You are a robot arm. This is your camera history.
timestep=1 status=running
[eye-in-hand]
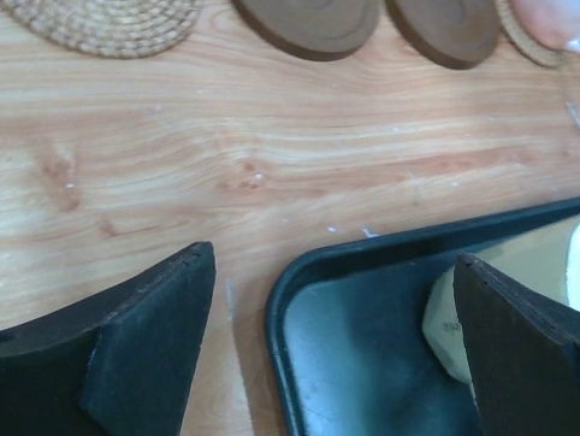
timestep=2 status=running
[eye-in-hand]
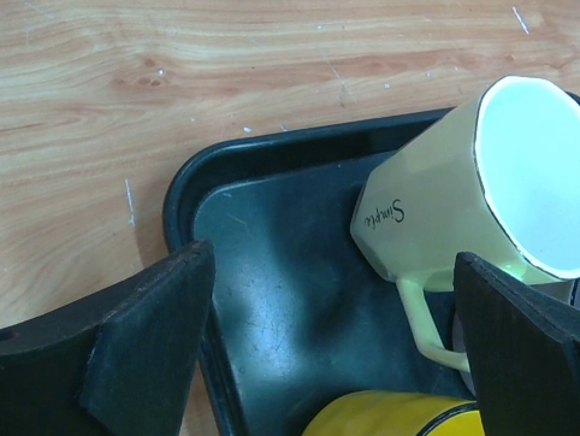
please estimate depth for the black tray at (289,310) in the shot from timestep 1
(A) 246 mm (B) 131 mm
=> A
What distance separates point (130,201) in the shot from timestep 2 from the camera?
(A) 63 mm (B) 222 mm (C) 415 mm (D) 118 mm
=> B
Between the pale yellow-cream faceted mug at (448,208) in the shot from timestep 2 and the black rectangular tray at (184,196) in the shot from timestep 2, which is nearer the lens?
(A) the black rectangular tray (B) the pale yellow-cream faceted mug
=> B
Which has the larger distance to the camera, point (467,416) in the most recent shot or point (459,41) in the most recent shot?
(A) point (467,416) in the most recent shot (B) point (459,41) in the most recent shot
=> B
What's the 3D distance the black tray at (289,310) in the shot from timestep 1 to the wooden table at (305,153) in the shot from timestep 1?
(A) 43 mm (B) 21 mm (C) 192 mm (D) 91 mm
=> D
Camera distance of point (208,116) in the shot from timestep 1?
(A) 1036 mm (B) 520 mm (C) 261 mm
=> C
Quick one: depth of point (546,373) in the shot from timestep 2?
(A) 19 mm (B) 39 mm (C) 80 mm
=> C
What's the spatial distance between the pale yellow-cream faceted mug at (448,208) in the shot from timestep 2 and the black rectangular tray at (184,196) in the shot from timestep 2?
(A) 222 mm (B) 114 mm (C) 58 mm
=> B
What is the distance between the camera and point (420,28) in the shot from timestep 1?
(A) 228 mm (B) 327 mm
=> B
